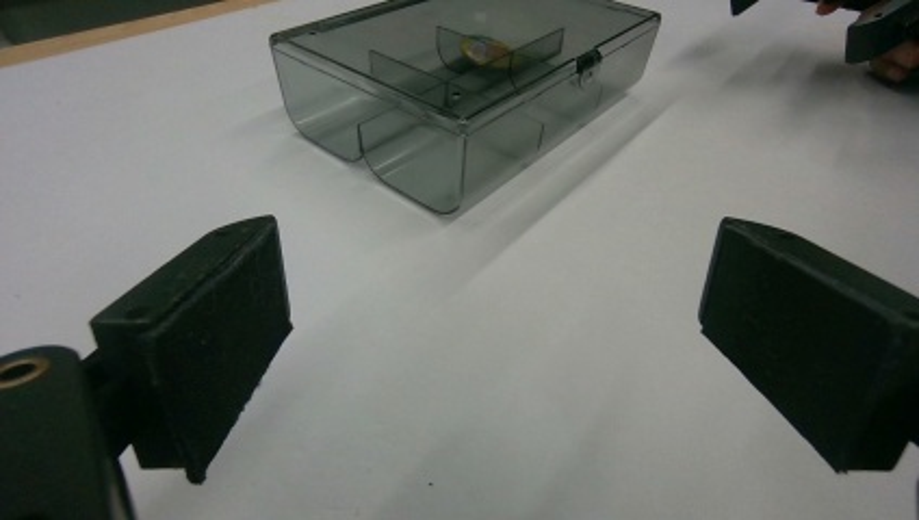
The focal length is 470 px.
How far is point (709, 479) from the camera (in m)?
0.131
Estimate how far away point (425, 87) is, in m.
0.253
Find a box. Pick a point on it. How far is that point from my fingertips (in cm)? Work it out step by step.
Where the fingertips would meet: pixel (501, 268), depth ~ 11.2 cm
Box: pixel (438, 87), depth ~ 24.7 cm
Ahead = object depth - fingertip depth = 24.7 - 11.2 = 13.5 cm
Right of the fingertips ~ -2.1 cm
Down from the fingertips ~ -9.3 cm
Distance = sqrt(ahead**2 + right**2 + down**2) = sqrt(13.5**2 + (-2.1)**2 + (-9.3)**2) = 16.5 cm
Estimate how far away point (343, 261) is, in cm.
18.9
